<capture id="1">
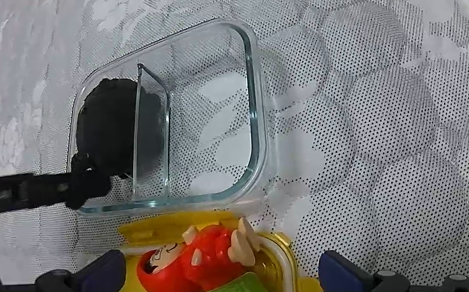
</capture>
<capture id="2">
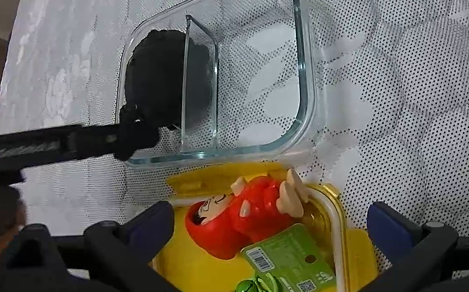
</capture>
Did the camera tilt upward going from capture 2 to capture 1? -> yes
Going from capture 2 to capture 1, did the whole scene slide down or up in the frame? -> down
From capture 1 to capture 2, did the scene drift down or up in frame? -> up
